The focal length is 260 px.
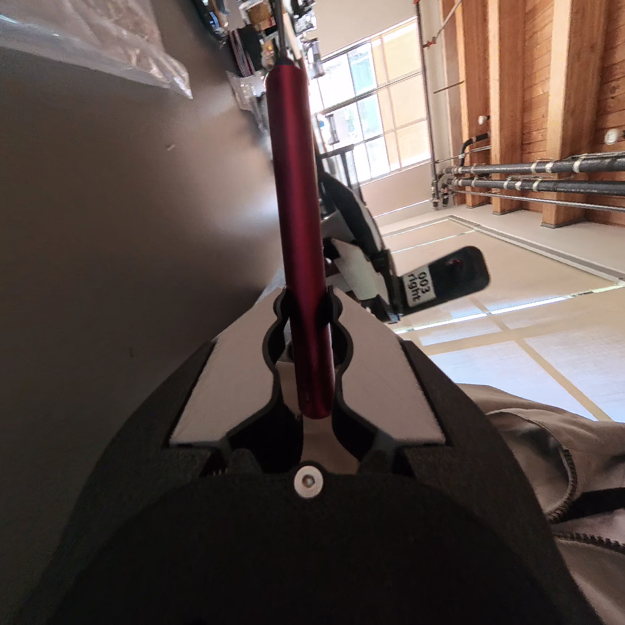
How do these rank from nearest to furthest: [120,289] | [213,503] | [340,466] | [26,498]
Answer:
[213,503], [26,498], [120,289], [340,466]

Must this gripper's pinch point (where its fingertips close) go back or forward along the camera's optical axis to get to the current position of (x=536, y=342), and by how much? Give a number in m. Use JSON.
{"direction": "forward", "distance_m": 1.699}

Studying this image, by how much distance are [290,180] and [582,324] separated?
2.564 m

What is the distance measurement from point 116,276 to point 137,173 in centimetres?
6.5

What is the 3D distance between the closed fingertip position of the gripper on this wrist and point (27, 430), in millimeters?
123

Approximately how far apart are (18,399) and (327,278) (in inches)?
6.63

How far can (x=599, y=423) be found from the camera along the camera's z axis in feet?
0.881

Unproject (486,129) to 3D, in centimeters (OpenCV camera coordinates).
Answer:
(291.8, -307.7, 440.6)

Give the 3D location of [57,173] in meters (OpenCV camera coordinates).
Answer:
(-0.099, -0.054, 0.102)

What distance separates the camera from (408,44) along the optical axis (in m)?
4.667

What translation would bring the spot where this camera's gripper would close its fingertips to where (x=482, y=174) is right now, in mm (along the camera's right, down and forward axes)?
(2841, -2283, 4227)

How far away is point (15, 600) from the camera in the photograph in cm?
6.8

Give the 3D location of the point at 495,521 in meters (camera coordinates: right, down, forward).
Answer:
(0.034, 0.039, 0.049)

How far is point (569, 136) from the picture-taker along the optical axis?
107.95 inches

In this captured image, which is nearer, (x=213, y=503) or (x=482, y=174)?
(x=213, y=503)

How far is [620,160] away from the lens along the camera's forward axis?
6.490ft

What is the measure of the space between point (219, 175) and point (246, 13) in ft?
17.174

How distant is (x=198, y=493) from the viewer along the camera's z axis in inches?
1.95

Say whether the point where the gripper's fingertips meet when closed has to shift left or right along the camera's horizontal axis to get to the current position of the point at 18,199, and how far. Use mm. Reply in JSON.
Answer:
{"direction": "left", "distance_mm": 99}

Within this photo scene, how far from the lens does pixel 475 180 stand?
4.186m

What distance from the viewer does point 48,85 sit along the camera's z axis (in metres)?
0.106

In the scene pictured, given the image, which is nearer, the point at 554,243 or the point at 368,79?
the point at 554,243

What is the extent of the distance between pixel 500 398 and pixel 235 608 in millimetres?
369

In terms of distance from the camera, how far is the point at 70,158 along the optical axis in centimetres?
10.8

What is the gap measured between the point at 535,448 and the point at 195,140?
43.2 centimetres

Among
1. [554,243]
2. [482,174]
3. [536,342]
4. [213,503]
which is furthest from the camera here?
[482,174]

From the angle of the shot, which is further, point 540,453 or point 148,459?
point 540,453
